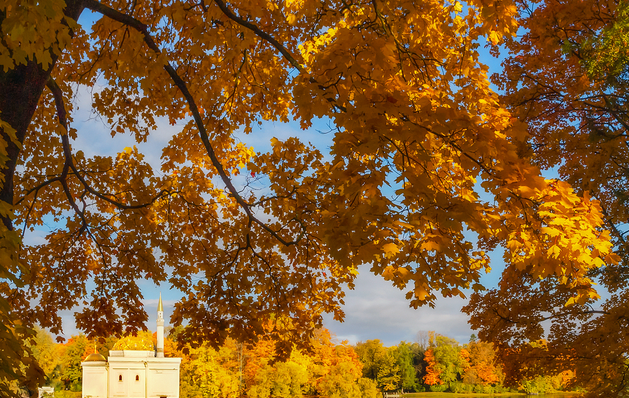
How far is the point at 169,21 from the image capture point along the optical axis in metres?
9.49

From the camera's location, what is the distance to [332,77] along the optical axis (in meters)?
4.39

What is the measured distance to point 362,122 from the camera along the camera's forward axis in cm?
405

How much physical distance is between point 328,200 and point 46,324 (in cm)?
577

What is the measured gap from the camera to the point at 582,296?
5.27 metres

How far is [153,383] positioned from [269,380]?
9164 millimetres

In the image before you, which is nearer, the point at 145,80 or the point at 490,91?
the point at 490,91

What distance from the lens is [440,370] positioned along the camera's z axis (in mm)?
61781

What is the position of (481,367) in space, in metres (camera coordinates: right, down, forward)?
(13.41, 13.49, 52.01)

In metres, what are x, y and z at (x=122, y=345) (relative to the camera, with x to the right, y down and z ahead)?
(-14.76, 11.50, 54.49)

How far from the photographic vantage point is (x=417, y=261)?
4.33 metres

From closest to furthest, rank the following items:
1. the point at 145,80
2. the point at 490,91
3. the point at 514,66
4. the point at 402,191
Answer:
the point at 402,191 → the point at 490,91 → the point at 145,80 → the point at 514,66

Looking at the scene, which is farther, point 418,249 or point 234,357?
point 234,357

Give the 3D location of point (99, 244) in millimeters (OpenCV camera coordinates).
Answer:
(-2680, 608, 9025)

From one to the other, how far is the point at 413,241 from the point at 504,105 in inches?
107

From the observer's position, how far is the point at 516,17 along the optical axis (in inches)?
308

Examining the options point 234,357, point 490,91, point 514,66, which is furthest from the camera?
point 234,357

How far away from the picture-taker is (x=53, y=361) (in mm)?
56566

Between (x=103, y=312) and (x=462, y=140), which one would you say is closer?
(x=462, y=140)

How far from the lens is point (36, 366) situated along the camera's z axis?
4.40 m

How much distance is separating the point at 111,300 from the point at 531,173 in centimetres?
635

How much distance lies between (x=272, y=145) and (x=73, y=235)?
289 cm

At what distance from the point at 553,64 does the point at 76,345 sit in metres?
62.8
